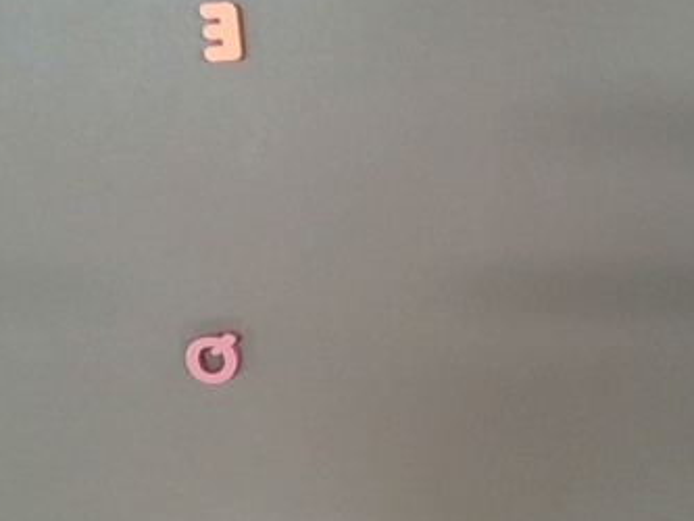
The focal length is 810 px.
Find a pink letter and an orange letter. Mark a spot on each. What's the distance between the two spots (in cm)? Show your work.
Pink letter: at (215, 357), depth ≈ 52.0 cm
Orange letter: at (224, 34), depth ≈ 45.6 cm
Gap in the image plane ≈ 18.9 cm
Depth gap = 52.0 − 45.6 = 6.4 cm
Total distance = √(gap in the image plane² + depth gap²) = √(18.9² + 6.4²) = 20.0 cm
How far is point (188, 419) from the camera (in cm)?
53.6
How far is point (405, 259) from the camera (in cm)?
49.8
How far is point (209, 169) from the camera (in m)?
0.485
